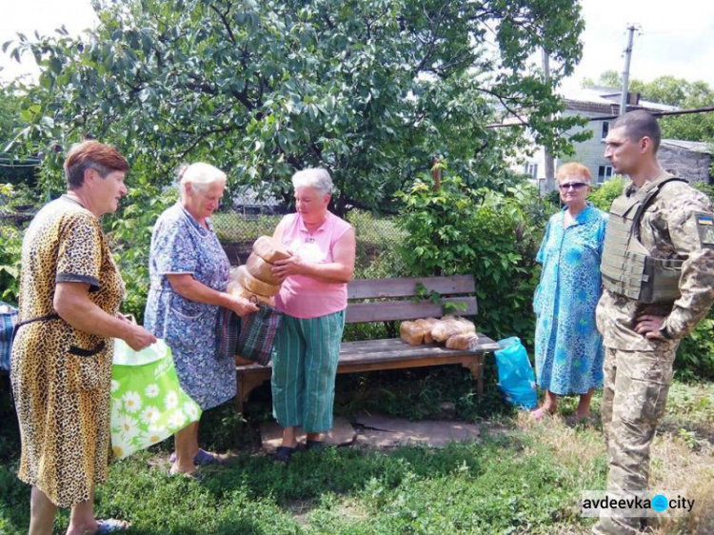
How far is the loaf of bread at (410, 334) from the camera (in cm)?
457.8
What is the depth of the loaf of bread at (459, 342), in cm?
443.8
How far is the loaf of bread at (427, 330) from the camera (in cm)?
459.8
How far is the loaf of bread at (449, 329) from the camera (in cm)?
452.3
